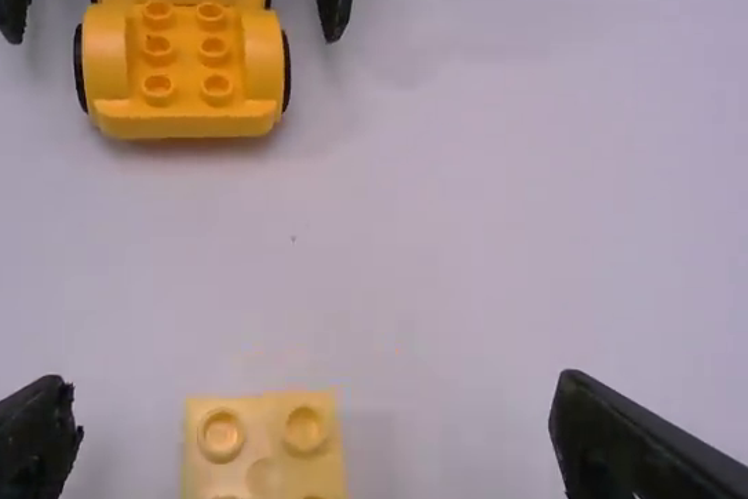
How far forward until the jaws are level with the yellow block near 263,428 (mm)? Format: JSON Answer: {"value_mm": 7}
